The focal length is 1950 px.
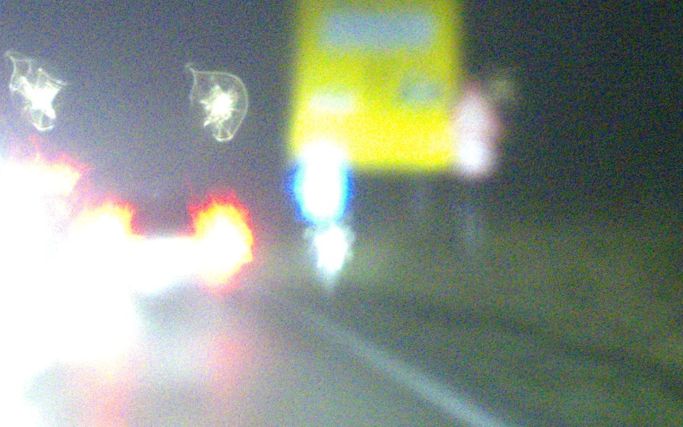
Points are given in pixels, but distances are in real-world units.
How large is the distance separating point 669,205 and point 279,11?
14.0 metres

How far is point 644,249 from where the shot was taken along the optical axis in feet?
88.0

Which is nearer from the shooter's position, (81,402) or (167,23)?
(81,402)

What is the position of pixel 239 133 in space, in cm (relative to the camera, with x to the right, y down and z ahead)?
(-212, -166, 4074)

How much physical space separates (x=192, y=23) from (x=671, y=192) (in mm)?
13886

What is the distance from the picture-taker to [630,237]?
28644 millimetres

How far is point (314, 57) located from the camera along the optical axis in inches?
1602

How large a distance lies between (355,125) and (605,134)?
32.4ft

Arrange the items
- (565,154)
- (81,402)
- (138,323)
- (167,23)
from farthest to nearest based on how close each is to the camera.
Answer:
1. (167,23)
2. (565,154)
3. (138,323)
4. (81,402)

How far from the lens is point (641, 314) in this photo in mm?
23127

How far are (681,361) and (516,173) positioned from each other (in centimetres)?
1322

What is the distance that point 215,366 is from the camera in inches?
1600

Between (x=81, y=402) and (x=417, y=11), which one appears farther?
(x=417, y=11)

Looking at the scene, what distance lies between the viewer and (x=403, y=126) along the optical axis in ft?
134

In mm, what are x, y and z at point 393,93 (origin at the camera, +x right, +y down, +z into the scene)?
(1079, -2492, 40910)

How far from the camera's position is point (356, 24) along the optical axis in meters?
40.8

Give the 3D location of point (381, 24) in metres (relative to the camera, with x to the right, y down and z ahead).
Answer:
(0.84, -3.92, 40.84)

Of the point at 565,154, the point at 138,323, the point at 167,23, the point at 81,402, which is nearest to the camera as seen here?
the point at 81,402

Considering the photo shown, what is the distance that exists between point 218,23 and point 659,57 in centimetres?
1116

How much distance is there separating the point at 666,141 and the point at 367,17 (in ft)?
34.5

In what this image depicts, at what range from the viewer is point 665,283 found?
80.5 ft

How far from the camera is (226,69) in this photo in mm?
40686
